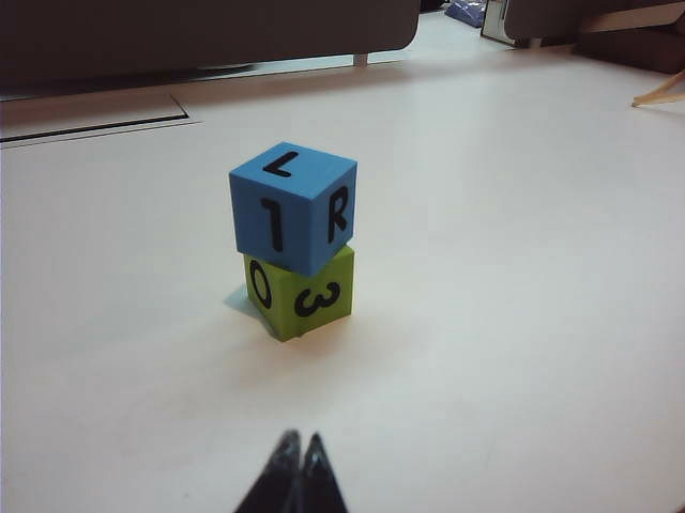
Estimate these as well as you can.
Give the horizontal offset in the image from the fingertips to the blue block seen at column 293, row 192. Reply in plain English. 21 millimeters left to line up with the blue block seen at column 293, row 192.
What's the along-axis gap between the gripper tips and the blue block seen at column 293, row 192? Answer in a sentence. The blue block seen at column 293, row 192 is 159 millimeters ahead.
Side offset from my fingertips to the green block seen at column 298, row 304? Tell me briefly. Probably 24 millimeters left.
What is the depth gap between the gripper fingertips and the green block seen at column 298, row 304, along the approach direction only? Tell me briefly. Looks like 169 millimeters.
